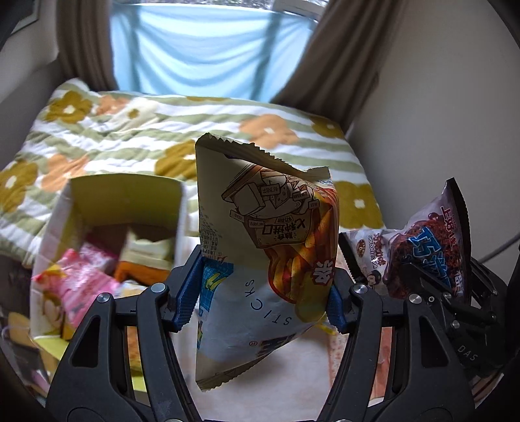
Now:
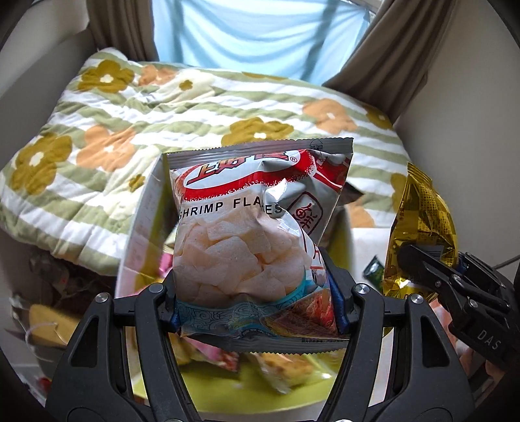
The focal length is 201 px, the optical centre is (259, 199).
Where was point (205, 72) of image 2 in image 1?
[151, 100]
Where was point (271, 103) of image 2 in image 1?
[208, 124]
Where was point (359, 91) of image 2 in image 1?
[309, 102]
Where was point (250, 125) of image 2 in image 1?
[183, 148]
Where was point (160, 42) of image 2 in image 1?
[119, 71]
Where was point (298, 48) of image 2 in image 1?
[245, 67]
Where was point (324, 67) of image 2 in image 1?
[272, 83]
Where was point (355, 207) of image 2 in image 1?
hidden
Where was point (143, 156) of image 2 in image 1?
hidden
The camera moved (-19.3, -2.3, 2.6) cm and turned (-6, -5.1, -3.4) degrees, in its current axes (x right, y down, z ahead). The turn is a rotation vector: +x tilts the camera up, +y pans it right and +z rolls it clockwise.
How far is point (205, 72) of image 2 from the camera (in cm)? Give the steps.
Same point in image 1: (151, 100)
Lens distortion: too large to triangulate
Depth ~ 81.8 cm
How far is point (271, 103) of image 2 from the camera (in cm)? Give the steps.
Same point in image 1: (208, 124)
Lens distortion: too large to triangulate
Depth ~ 83.6 cm
